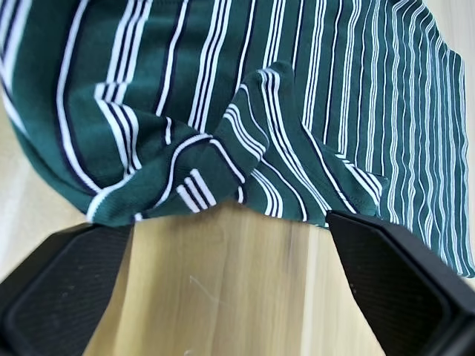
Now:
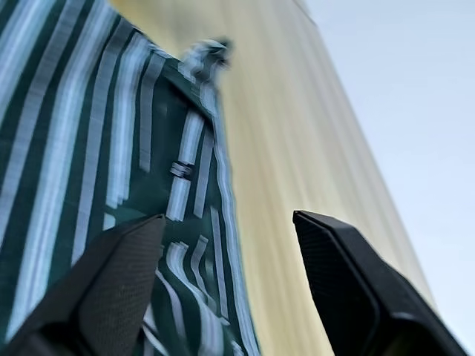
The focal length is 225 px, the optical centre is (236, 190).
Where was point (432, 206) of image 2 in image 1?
out of view
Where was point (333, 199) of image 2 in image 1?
out of view
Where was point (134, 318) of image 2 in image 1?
on the gripper
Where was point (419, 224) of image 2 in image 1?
out of view
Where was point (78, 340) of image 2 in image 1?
on the gripper
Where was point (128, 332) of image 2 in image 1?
on the gripper
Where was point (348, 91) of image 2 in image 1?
out of view
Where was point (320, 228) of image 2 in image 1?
on the gripper
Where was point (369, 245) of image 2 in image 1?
on the gripper
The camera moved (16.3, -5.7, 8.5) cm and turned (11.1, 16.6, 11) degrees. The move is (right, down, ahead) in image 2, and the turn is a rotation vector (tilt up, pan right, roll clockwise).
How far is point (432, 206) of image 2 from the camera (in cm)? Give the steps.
Same point in image 1: out of view, so can't triangulate
Depth ≈ 54.1 cm
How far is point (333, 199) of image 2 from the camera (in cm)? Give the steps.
Same point in image 1: out of view, so can't triangulate
Depth ≈ 39.9 cm
